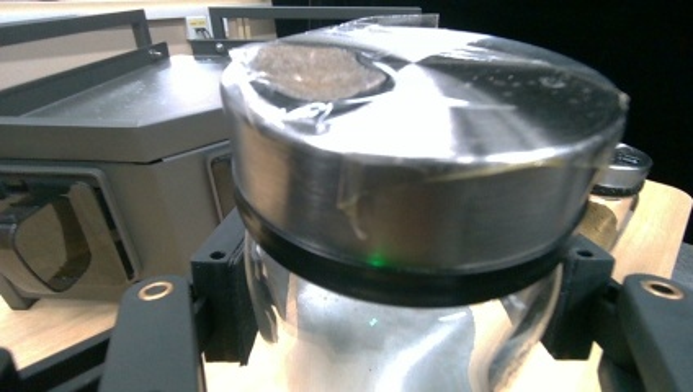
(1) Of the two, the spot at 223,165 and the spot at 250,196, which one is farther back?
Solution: the spot at 223,165
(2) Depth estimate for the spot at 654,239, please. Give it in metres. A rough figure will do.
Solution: 0.26 m
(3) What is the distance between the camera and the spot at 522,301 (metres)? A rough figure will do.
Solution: 0.06 m
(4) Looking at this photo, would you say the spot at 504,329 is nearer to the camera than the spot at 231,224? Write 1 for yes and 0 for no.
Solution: 1
